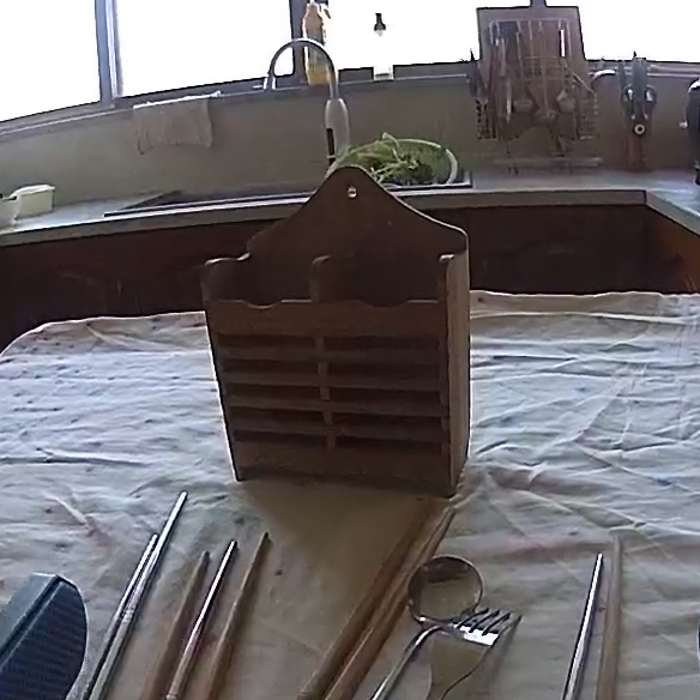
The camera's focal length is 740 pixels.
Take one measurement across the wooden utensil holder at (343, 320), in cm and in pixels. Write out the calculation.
True span ≈ 19.1 cm
Edges: (336, 170), (336, 481)
Apparent span = 481 - 170 = 311 px
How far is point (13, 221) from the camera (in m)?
1.677
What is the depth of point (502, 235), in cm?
142.0
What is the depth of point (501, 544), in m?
0.374
